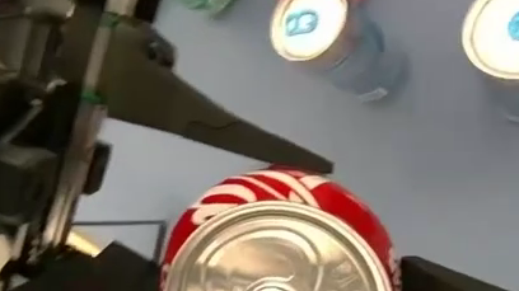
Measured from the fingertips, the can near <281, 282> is 0.6 inches away.
